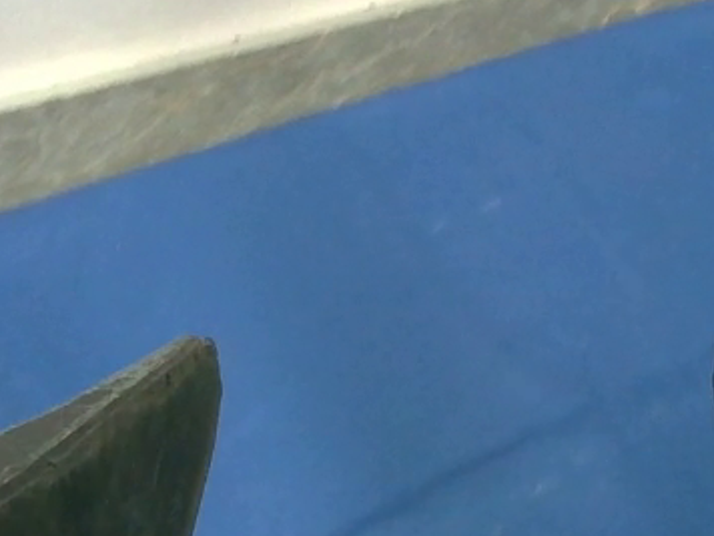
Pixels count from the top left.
1. How far into the scene is point (39, 426), counting from the camera? Use meters. Digits only.
0.108
2. How far off is point (416, 39) from whoever took this picture? Use meters. Digits only.
0.713
3. I need to know: is point (119, 492) nearer the camera than point (109, 165) is? (Y/N)
Y
4. is point (432, 125) more distant from the lens than point (696, 392)
(Y/N)
Y
5. I want to know how far point (696, 392) is from point (109, 165). Use meters. Digits only.
0.428
6. Let me check the distance from point (416, 39) to point (313, 171). Use meters. Digits only.
0.167
7. What depth would a depth sensor at the camera report for point (313, 171)? Use meters. Digits only.
0.627
